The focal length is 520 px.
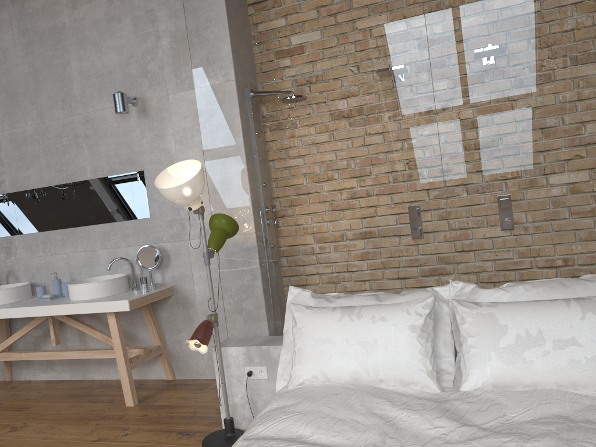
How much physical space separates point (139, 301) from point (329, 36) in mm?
2214

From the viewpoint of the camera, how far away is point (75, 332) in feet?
14.6

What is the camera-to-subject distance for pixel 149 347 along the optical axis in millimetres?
4207

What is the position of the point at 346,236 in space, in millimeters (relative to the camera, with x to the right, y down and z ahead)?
(274, 71, 2947)

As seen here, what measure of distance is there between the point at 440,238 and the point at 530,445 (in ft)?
4.23

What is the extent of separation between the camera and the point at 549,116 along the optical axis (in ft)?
8.40

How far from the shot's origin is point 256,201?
10.2 feet

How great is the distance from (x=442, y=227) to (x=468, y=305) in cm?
57

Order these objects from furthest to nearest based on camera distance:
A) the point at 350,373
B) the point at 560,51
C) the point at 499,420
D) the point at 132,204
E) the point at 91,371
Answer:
the point at 91,371, the point at 132,204, the point at 560,51, the point at 350,373, the point at 499,420

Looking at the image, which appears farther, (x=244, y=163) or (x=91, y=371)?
(x=91, y=371)

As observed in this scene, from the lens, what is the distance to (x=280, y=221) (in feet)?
10.1

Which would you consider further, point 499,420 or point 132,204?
point 132,204

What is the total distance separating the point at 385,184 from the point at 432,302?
2.51 feet

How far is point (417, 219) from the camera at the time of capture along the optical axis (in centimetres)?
281

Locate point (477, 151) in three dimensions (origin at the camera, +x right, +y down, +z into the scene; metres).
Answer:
(0.93, -0.37, 2.68)

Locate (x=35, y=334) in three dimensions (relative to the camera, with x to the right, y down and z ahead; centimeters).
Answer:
(-234, 99, 460)

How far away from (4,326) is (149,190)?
194cm

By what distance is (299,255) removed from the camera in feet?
10.0

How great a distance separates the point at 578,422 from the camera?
5.89 ft

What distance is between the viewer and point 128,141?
412 centimetres

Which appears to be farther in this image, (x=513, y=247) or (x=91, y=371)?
(x=91, y=371)

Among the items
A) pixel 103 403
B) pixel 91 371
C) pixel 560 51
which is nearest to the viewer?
pixel 560 51

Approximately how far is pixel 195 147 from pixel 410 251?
1919 millimetres
